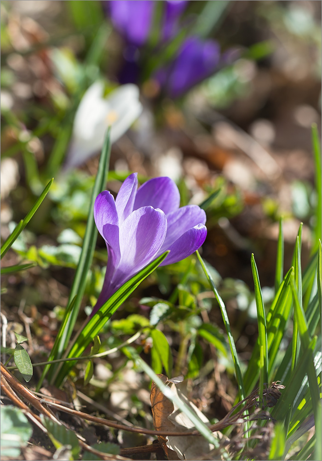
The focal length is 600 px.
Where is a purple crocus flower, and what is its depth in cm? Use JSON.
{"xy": [144, 229], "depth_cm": 18.7}
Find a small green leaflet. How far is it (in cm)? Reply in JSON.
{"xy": [23, 362], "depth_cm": 18.8}
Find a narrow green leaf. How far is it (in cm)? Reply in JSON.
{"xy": [84, 256], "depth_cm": 21.9}
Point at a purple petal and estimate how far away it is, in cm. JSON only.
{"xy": [140, 239], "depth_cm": 19.0}
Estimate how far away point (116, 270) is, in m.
0.202
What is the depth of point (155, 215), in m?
0.185
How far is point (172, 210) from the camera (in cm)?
20.8
